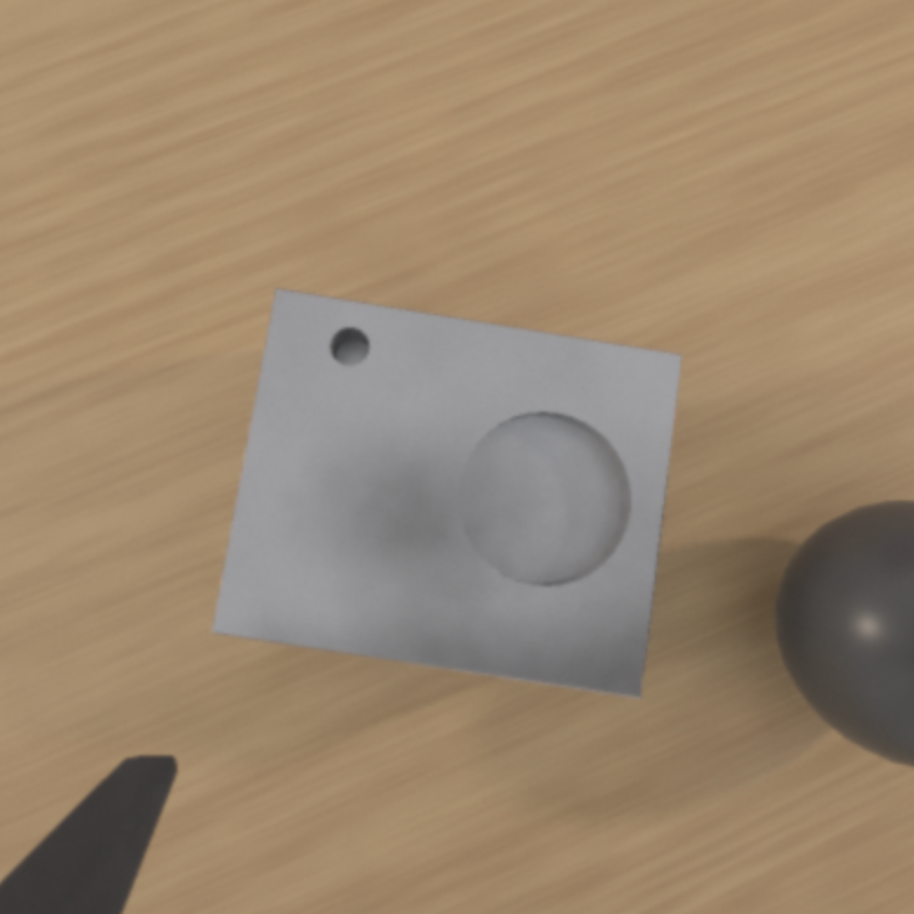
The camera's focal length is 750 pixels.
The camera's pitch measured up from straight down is 5°.
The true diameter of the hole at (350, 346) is 8 mm.
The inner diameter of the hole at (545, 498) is 36 mm.
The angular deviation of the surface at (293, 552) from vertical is 90°.
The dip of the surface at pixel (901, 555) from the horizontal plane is 51°.
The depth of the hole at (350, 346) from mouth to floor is 12 mm.
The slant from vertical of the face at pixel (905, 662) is 53°.
